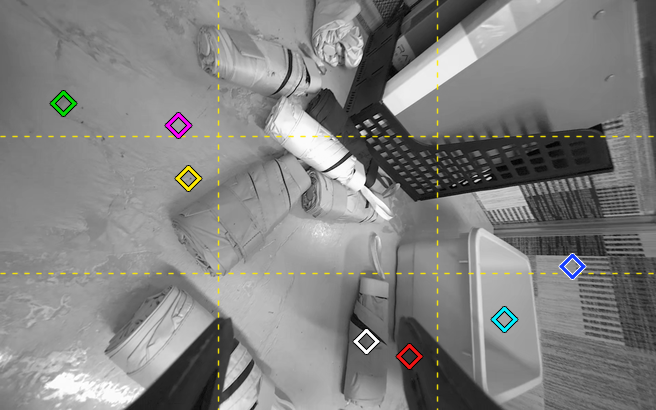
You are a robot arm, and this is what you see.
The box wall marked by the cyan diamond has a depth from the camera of 0.48 m.
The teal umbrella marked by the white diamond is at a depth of 0.33 m.
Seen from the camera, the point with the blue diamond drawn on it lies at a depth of 0.66 m.
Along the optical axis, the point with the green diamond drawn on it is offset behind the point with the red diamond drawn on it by 0.10 m.
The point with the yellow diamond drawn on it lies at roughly 0.24 m from the camera.
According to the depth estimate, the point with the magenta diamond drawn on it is 0.25 m from the camera.
